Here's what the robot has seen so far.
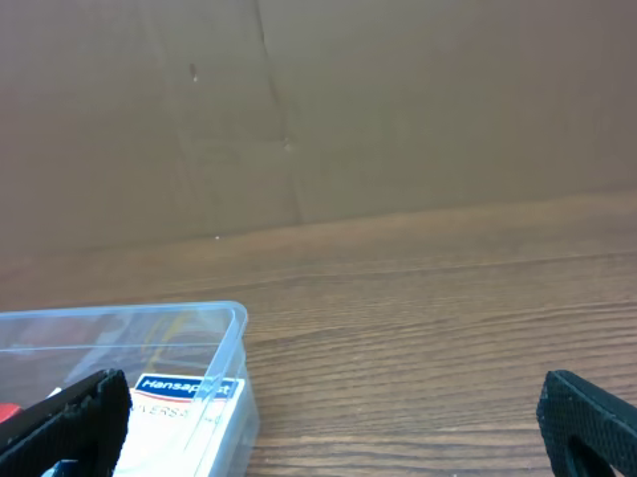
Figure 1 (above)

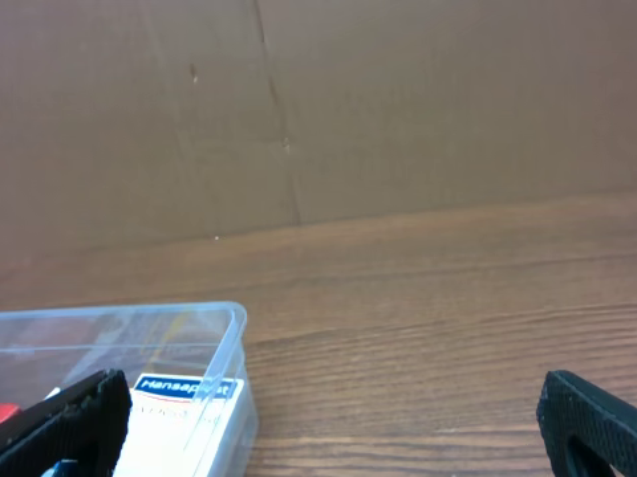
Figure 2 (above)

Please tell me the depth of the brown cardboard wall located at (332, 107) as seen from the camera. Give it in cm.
Looks like 56.7 centimetres.
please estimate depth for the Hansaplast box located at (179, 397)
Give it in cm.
It's roughly 29.8 centimetres from the lens.
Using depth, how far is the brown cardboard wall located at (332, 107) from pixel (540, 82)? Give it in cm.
They're about 26.4 centimetres apart.
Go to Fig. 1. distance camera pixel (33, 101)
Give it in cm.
Maybe 59.5 centimetres.
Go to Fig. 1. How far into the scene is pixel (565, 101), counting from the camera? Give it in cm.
53.8 centimetres.
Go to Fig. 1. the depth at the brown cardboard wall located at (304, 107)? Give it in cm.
Maybe 57.0 centimetres.
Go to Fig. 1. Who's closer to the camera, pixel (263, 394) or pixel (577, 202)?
Pixel (263, 394) is nearer the lens.
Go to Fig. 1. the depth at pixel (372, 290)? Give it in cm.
About 46.0 centimetres from the camera.
